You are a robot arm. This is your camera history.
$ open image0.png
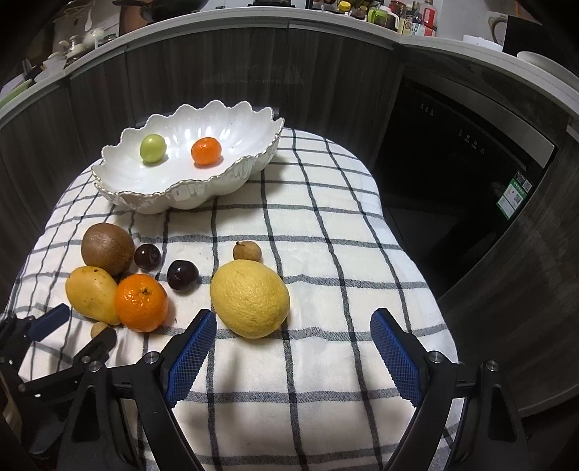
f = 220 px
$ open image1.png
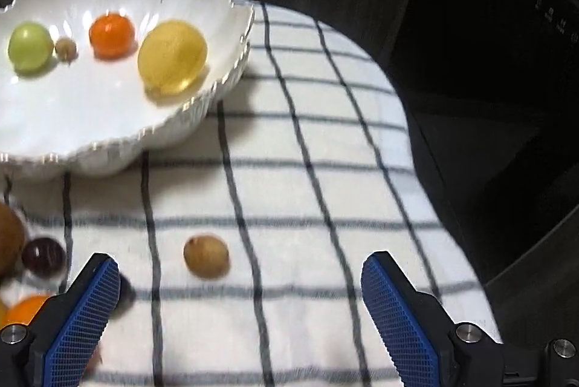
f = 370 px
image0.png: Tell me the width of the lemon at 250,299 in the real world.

That'd be about 58 millimetres.

